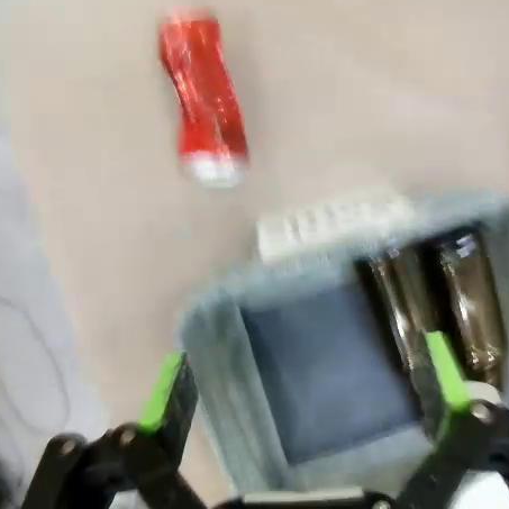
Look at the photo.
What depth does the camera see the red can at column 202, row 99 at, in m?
0.307

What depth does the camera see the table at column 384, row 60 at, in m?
0.327

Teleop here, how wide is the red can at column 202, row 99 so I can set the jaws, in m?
0.047

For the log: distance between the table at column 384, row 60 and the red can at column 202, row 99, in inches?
6.8

